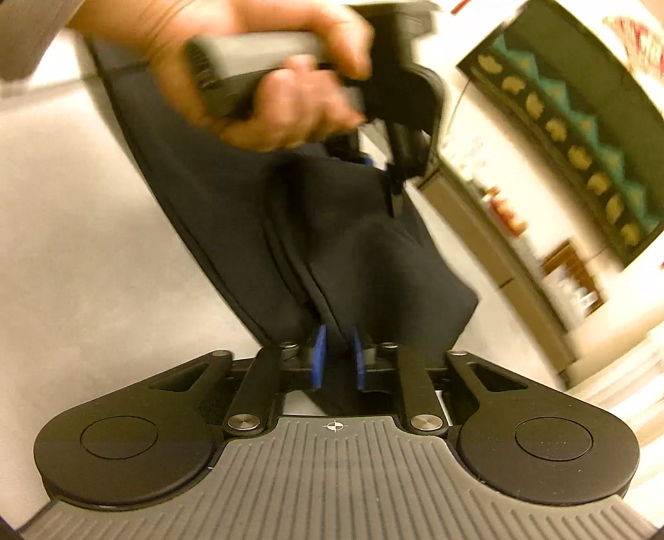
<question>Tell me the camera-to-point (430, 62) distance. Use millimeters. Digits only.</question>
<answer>1463</answer>
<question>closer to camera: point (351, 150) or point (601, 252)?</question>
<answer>point (351, 150)</answer>
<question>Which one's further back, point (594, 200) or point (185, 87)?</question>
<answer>point (594, 200)</answer>
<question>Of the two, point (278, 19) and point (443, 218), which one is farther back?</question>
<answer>point (443, 218)</answer>
